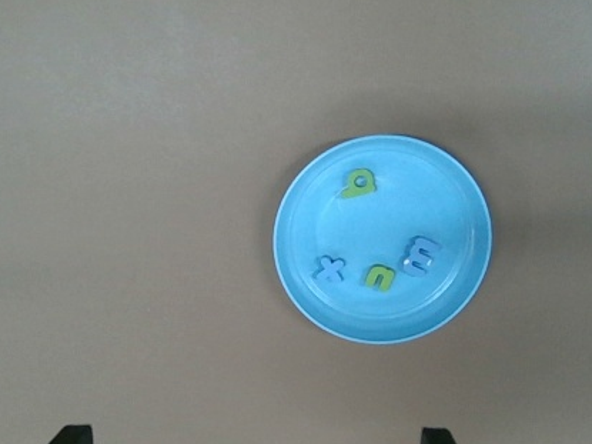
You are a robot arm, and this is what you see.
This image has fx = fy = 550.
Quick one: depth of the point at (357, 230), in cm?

53.1 cm

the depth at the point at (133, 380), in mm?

583 mm

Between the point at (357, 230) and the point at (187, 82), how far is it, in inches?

8.2 in

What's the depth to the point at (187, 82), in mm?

512 mm

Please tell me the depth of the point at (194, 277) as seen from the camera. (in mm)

554 mm

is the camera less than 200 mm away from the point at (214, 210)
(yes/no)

no

